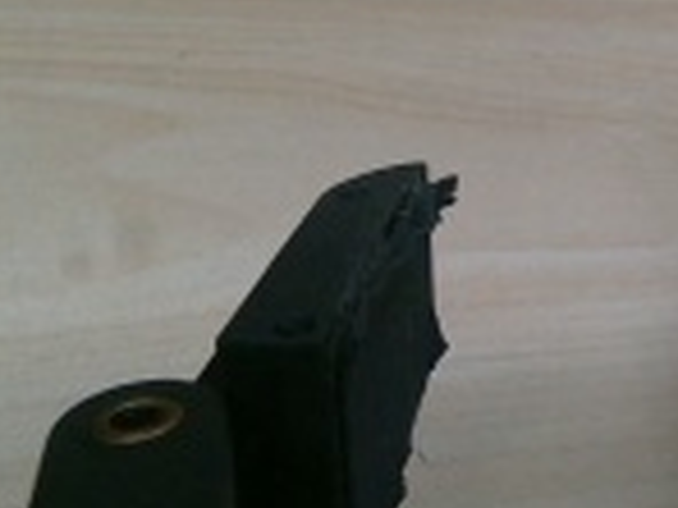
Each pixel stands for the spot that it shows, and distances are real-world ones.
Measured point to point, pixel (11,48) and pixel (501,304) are 9.7 cm apart.
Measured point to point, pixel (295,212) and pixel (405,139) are 2.5 cm apart.
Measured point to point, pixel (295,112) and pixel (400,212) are 9.5 cm apart.
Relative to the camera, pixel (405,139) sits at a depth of 18.2 cm.
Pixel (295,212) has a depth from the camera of 17.3 cm.
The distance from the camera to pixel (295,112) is 18.5 cm.
